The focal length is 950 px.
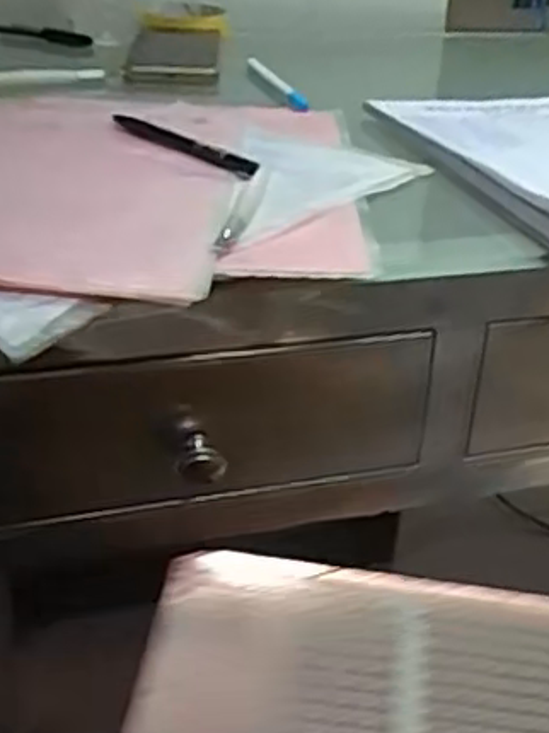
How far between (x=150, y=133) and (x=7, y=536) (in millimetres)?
261

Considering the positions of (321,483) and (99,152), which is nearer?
(321,483)

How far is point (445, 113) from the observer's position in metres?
0.71

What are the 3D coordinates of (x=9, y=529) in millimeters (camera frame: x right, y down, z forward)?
(-132, 81, 479)

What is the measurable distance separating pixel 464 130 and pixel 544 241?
0.747 ft

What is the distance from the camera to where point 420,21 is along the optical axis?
38.76 inches

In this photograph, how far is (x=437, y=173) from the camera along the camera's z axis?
0.57 meters

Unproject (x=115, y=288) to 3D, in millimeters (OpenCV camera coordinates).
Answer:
(-68, -33, 413)

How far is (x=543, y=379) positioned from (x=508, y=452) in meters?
0.05

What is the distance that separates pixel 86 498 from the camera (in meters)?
0.49

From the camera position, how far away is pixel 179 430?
1.605ft

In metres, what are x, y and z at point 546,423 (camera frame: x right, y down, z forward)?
(0.157, 0.033, 0.543)

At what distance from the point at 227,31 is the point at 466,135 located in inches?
11.65

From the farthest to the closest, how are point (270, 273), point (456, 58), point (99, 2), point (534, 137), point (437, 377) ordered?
1. point (456, 58)
2. point (99, 2)
3. point (534, 137)
4. point (437, 377)
5. point (270, 273)

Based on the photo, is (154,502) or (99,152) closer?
(154,502)

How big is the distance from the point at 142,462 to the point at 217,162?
18.6 centimetres

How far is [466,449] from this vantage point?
0.54m

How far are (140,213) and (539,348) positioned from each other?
0.23 metres

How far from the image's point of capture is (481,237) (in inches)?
19.78

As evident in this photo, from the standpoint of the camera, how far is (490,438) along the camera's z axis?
544 mm

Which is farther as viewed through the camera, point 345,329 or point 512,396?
point 512,396

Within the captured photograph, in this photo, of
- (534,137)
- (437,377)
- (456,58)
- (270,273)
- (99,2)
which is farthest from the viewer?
(456,58)

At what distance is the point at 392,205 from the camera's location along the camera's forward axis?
0.55m
